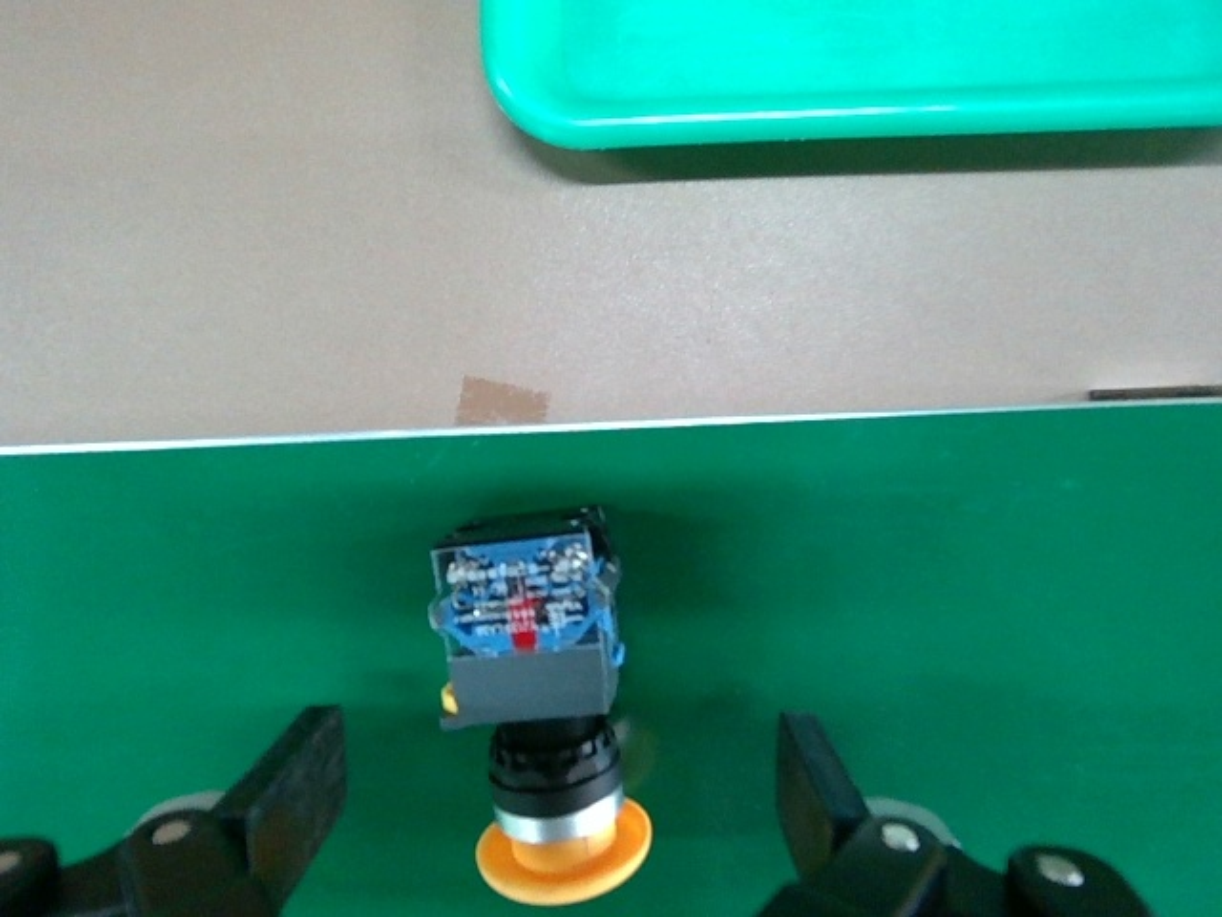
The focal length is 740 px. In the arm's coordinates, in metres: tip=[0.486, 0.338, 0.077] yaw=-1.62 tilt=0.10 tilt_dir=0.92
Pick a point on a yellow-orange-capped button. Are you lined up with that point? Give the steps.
Yellow-orange-capped button: pixel (529, 642)
Spot straight below the gripper: (567, 730)
Offset right in the picture ≈ -0.005 m
Offset up in the picture ≈ 0.025 m
Picture right, in the arm's axes = (cos(yaw), sin(yaw)) = (cos(-1.62), sin(-1.62)) = (-0.049, -0.999)
Picture up, in the arm's axes = (-sin(yaw), cos(yaw)) = (0.999, -0.049)
Move = offset right * picture right + offset up * picture up = -0.005 * (-0.049, -0.999) + 0.025 * (0.999, -0.049) = (0.025, 0.004) m
Goal = tip + move = (0.486, 0.338) + (0.025, 0.004) = (0.511, 0.342) m
Length of the move = sqrt(0.025^2 + 0.004^2) = 0.025 m
Lined up (within 0.02 m)? 0.025 >= 0.02, so no
